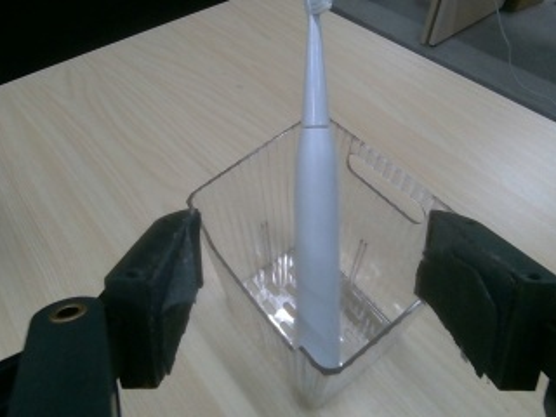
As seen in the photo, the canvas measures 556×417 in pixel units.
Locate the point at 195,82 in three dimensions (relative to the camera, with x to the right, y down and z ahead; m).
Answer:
(-0.093, -0.143, 0.427)

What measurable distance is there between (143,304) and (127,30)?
636mm

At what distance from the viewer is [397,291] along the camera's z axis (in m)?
0.235

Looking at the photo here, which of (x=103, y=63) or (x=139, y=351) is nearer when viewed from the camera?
(x=139, y=351)

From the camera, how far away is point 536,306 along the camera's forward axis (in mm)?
67

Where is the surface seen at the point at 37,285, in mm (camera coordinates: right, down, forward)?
(-177, 57, 276)

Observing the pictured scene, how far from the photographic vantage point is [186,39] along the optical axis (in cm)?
48.5

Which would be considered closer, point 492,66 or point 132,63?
point 132,63

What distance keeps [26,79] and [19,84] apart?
0.036 ft

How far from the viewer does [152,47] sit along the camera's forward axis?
1.555ft

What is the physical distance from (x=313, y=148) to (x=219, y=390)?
157mm

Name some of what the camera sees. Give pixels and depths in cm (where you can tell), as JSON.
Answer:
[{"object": "toothbrush", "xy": [315, 216], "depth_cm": 19.4}, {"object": "box", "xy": [395, 186]}]

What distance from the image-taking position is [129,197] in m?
0.325

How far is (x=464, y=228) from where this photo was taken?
0.086 m

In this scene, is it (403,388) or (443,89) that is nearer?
(403,388)

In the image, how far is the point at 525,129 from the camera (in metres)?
0.371

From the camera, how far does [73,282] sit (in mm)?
277

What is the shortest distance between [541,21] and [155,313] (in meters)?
2.182
